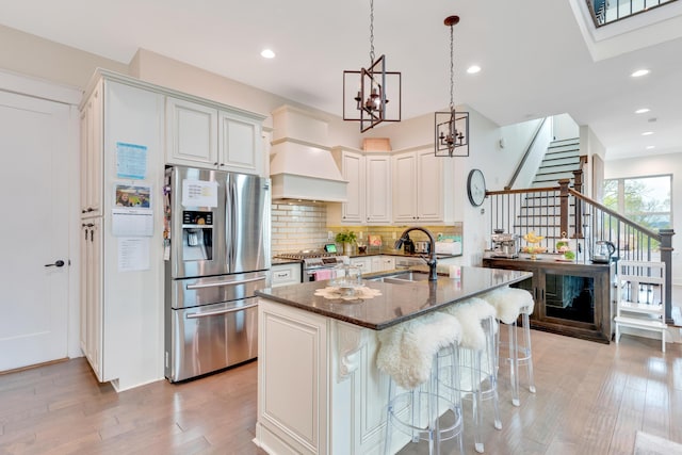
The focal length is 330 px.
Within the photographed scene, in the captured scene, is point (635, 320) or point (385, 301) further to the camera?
point (635, 320)

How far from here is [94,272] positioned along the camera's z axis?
2756 mm

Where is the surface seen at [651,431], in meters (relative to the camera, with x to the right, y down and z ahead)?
(2.01, 1.32, 2.13)

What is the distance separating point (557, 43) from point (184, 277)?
160 inches

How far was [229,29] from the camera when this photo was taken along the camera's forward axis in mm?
2916

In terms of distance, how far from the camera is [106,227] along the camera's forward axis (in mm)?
2553

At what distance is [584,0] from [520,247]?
3.24 m

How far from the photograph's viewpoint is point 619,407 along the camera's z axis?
2404 millimetres

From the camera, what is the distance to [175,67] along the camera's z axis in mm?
3416

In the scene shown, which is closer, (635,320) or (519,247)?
(635,320)

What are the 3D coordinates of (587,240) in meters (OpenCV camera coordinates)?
(3.60, 0.19, 4.79)

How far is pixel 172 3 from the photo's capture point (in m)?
2.58

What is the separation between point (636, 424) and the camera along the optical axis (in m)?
2.20

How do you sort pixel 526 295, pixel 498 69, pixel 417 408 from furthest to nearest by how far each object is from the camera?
pixel 498 69 → pixel 526 295 → pixel 417 408

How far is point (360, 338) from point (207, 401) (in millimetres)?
1737

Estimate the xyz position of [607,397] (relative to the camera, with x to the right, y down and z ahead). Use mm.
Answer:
(2069, 1322, 2545)

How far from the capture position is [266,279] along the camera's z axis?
333cm

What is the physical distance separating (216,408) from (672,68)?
18.4 feet

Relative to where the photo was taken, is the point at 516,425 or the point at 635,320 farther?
the point at 635,320

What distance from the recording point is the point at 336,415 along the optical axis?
5.24ft

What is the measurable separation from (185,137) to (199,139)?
0.40ft

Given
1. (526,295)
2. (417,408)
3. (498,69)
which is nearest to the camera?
(417,408)

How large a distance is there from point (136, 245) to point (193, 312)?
724 mm
